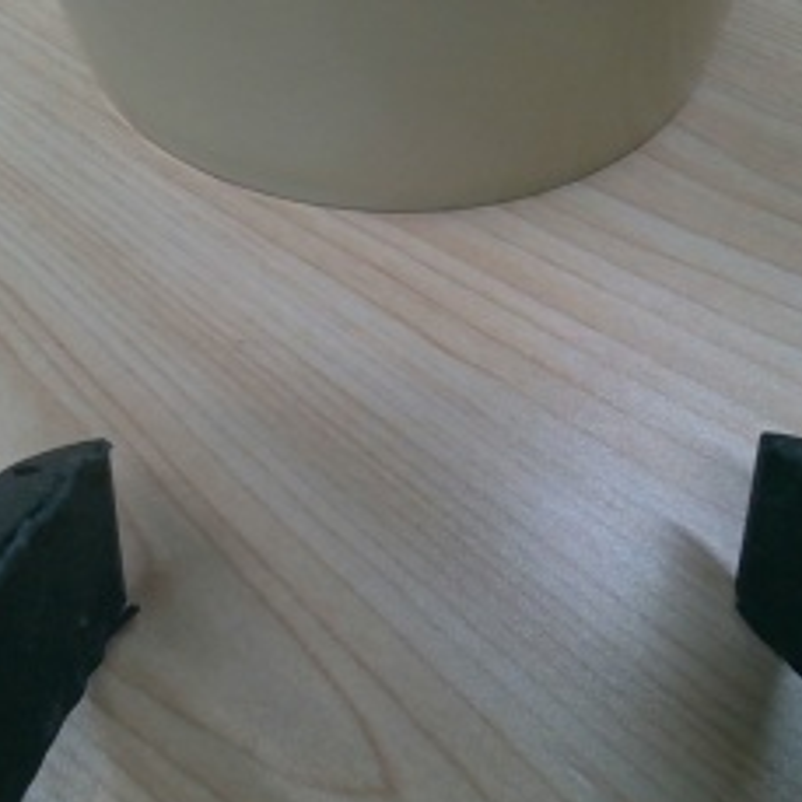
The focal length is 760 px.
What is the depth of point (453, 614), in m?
0.099
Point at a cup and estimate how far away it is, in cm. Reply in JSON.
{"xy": [348, 103], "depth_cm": 11.5}
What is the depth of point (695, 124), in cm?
14.3
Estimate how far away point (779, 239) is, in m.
0.130
